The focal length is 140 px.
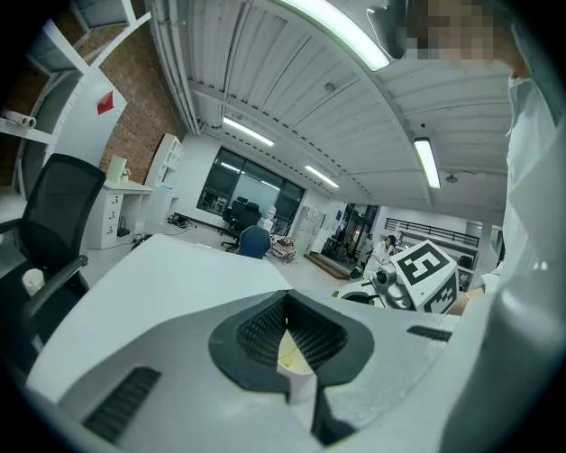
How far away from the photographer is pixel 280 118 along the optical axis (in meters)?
2.297

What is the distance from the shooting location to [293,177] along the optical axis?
4.658 meters

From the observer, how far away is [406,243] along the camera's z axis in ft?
9.905

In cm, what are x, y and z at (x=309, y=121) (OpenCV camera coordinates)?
(49.4, -195.5, 211.5)

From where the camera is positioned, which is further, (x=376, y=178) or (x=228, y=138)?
(x=228, y=138)

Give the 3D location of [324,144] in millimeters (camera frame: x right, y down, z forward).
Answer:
(909, -1815, 2667)

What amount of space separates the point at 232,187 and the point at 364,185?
13.725 ft

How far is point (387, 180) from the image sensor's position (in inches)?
109.98

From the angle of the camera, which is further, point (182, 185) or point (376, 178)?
point (182, 185)

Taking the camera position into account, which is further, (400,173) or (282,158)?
(282,158)

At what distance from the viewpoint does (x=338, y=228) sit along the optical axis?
199.83 inches

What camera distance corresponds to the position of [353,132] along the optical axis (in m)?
1.946

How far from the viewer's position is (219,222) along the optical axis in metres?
4.188

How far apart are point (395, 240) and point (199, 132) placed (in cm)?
563.2

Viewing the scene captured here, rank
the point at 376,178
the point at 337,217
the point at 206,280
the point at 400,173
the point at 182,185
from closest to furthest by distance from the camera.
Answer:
the point at 206,280
the point at 400,173
the point at 376,178
the point at 182,185
the point at 337,217

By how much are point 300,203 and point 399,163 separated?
11.140 feet

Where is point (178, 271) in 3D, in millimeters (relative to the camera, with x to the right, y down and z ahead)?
(-321, 141, 350)

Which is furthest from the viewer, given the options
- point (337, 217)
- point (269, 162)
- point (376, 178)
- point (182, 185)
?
point (337, 217)

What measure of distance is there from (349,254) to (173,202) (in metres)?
6.239

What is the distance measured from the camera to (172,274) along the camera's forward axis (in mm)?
322

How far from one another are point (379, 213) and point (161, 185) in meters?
7.162

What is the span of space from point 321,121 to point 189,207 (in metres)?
4.155

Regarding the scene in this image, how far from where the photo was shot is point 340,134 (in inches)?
84.54
